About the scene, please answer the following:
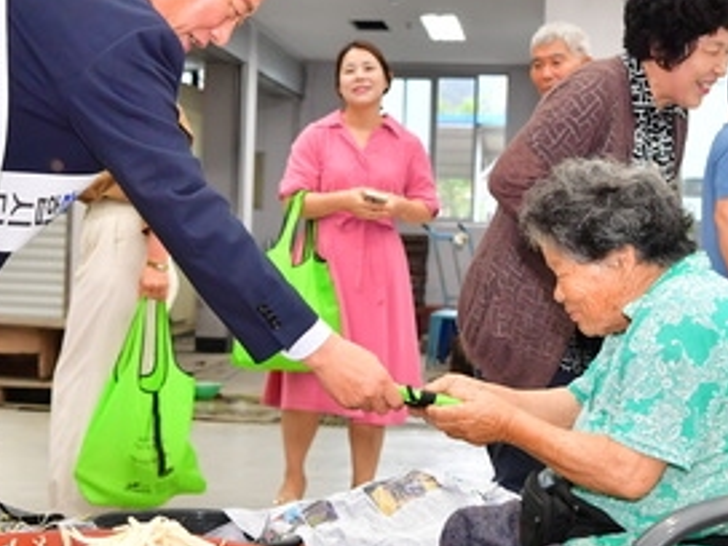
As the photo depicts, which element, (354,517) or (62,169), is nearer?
(62,169)

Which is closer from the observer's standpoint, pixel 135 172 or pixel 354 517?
pixel 135 172

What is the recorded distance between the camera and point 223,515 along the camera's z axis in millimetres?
2966

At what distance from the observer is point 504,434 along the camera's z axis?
2.26m

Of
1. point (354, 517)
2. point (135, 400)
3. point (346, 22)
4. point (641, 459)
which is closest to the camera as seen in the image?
point (641, 459)

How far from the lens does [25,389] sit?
873cm

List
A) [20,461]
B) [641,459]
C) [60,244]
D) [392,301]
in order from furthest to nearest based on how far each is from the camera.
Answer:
1. [60,244]
2. [20,461]
3. [392,301]
4. [641,459]

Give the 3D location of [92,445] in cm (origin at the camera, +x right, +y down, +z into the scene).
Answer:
(-76, 48, 431)

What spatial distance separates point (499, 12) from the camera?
43.7 ft

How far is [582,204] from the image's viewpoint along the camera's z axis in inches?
92.8

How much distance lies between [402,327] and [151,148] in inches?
130

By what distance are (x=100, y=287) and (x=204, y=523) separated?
183cm

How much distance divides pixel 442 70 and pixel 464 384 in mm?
15419

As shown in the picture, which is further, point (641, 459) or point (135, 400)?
point (135, 400)

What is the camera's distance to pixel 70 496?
182 inches

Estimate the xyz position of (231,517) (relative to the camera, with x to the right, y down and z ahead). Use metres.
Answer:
(-0.25, 0.47, 2.96)

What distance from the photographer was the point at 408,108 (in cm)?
1777

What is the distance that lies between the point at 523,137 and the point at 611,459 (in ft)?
3.81

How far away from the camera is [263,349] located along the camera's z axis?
72.2 inches

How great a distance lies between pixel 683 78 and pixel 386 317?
213 centimetres

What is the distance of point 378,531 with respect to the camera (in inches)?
116

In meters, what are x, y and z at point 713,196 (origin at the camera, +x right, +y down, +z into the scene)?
(1.17, -0.26, 5.17)

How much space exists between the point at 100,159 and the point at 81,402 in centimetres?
282
